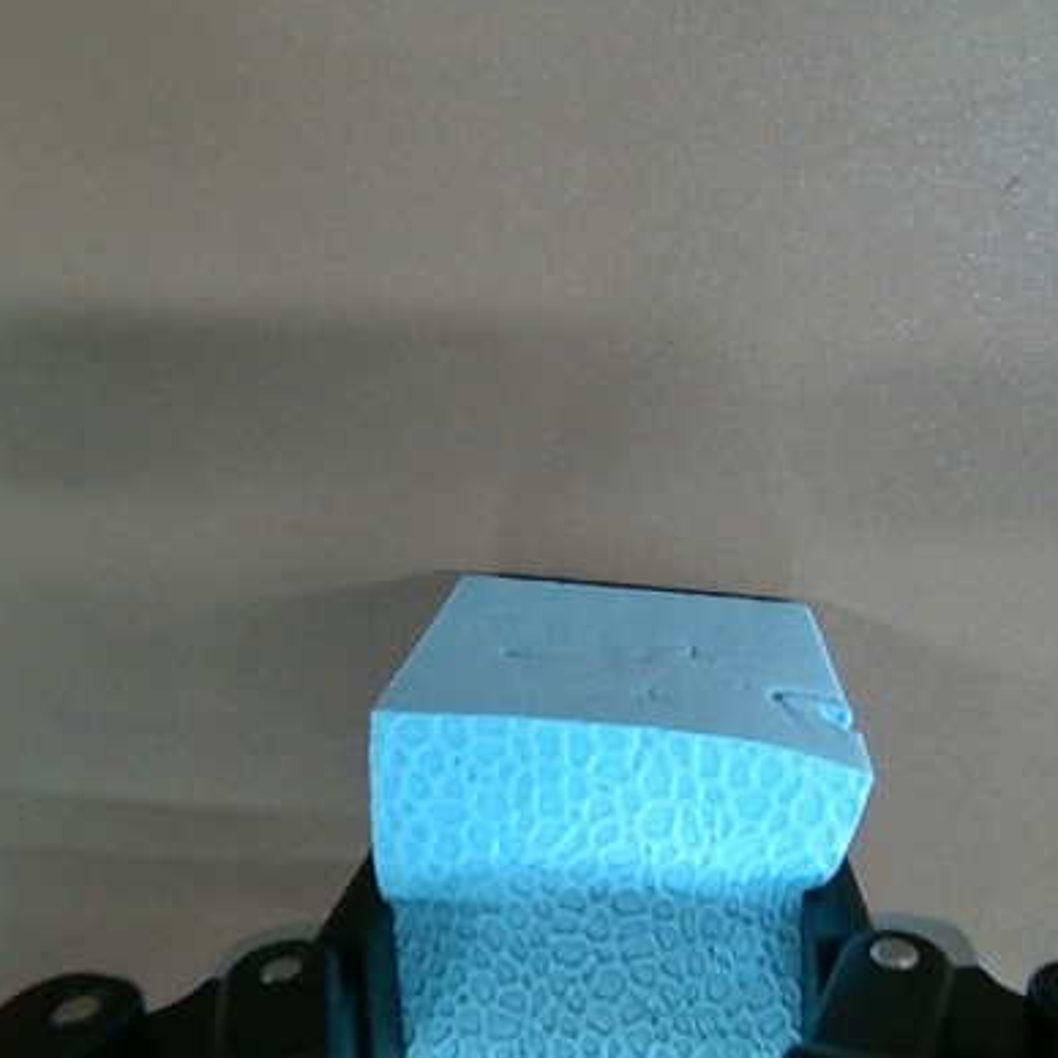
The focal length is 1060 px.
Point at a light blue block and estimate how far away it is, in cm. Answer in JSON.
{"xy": [623, 773], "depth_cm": 12.4}
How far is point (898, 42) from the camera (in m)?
0.169
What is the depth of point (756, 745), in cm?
12.3
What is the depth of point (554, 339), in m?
0.179
